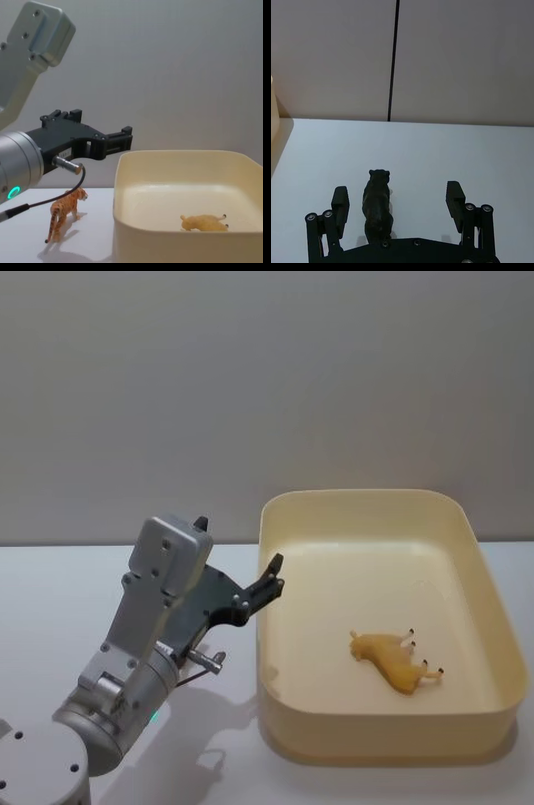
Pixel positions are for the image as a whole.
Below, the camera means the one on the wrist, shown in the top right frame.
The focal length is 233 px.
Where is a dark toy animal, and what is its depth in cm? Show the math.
Location: (376, 206)
Opposite edges: (361, 207), (389, 205)
Size in pixels = √((389 - 361)² + (207 - 205)²) = 28 px
Physical size ≈ 2.5 cm
Distance = focal length · physical size / size in pixels = 233 · 2.5 / 28 = 20.8 cm
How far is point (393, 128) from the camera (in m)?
0.379
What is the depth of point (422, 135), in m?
0.375
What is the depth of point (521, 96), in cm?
38.3
